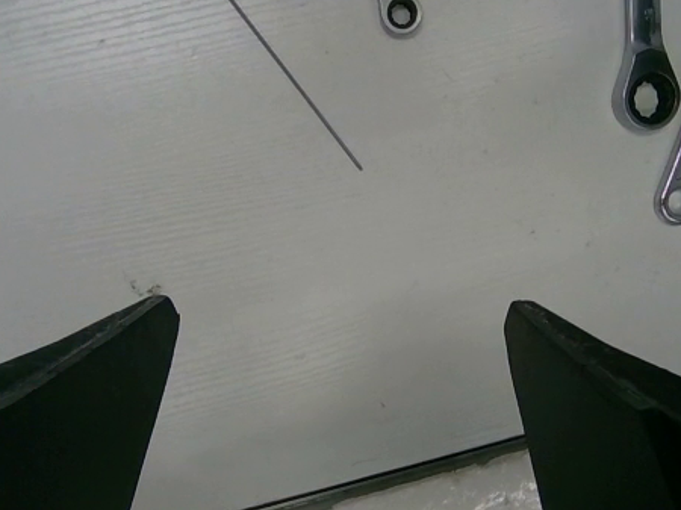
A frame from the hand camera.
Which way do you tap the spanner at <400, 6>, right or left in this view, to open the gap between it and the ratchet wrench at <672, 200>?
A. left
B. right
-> A
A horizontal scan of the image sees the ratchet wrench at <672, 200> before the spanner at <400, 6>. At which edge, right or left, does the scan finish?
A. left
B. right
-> A
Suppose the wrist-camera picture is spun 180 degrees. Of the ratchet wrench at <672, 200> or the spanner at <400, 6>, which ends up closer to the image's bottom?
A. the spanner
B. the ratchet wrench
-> A
